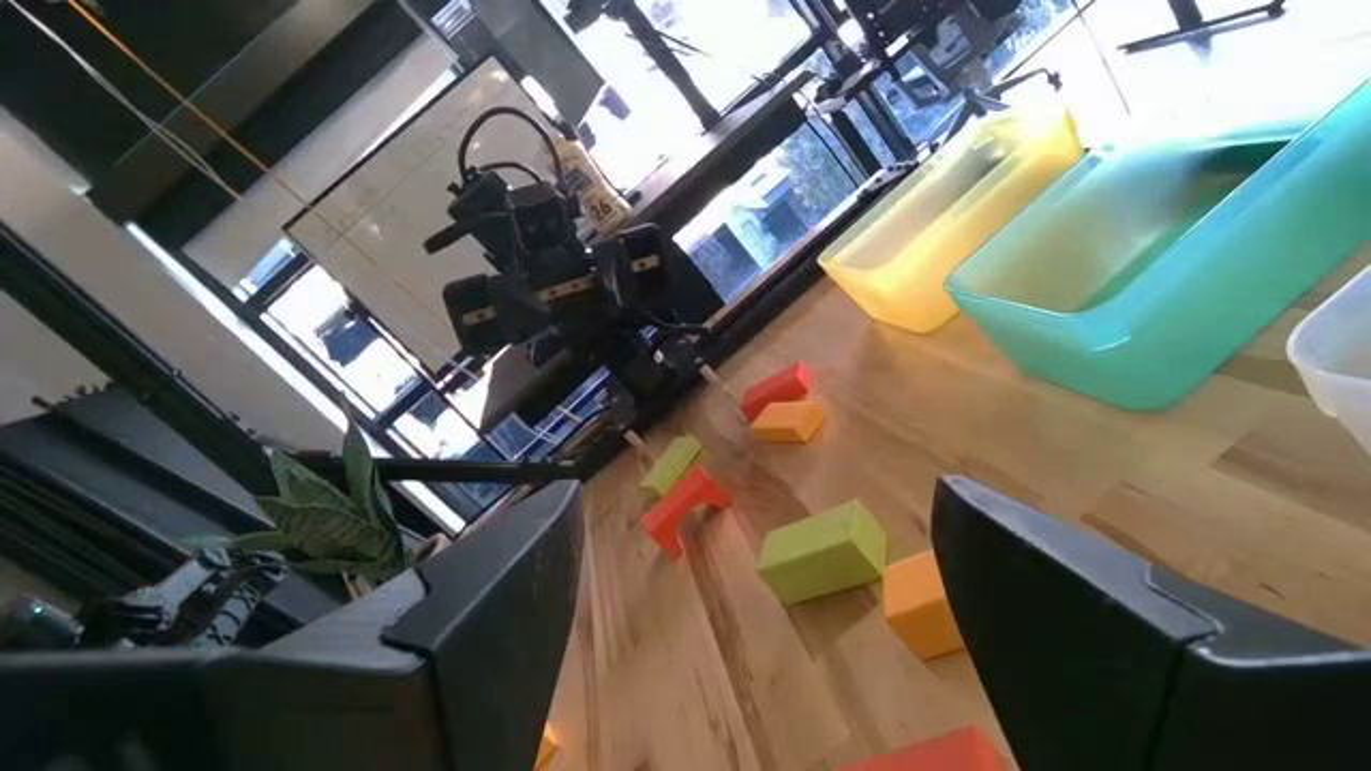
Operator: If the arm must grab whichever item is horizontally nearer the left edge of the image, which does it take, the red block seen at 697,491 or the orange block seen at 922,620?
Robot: the red block
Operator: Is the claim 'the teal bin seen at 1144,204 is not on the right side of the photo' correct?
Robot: no
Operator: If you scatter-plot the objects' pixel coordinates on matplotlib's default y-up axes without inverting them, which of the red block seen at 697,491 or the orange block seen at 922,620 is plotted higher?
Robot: the orange block
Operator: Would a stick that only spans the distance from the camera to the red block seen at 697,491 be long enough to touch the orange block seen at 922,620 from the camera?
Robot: yes
